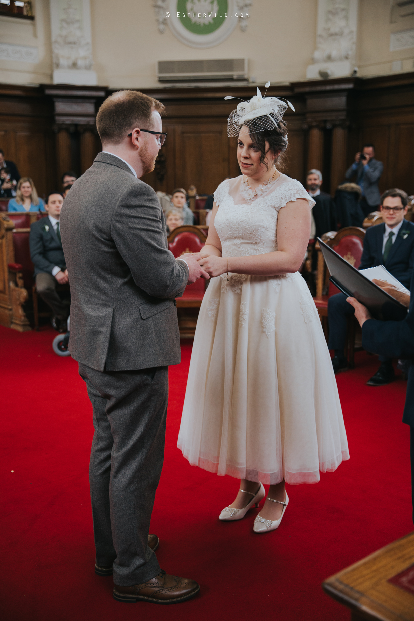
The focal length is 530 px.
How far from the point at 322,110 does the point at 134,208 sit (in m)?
9.15

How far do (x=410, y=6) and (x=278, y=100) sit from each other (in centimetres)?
866

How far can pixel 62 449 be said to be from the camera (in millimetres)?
3059

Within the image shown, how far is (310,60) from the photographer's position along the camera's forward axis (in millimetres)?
9922

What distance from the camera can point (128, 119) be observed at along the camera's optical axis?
1.63 metres

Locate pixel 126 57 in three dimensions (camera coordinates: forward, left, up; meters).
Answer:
(10.43, 1.57, 4.93)

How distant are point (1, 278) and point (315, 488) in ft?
15.3

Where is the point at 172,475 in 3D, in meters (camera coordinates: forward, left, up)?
(2.77, 0.18, -0.86)

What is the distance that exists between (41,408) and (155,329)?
2283mm

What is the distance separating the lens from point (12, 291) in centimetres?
589

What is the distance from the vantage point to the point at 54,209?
219 inches

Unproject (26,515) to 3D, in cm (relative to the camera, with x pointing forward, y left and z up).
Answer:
(239, 80, -92)

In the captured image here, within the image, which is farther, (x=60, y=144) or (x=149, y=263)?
(x=60, y=144)

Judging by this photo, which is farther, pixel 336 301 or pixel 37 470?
pixel 336 301

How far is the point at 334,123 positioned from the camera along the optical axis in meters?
9.73

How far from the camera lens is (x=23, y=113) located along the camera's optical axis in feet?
33.8

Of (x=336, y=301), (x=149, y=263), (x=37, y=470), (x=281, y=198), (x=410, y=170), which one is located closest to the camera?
(x=149, y=263)

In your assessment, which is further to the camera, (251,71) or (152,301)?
(251,71)

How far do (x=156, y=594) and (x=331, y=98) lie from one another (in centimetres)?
948

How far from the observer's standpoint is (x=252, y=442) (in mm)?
2158

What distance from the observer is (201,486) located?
2.67 metres

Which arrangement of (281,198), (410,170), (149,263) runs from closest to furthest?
(149,263) < (281,198) < (410,170)

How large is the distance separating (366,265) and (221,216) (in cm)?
262
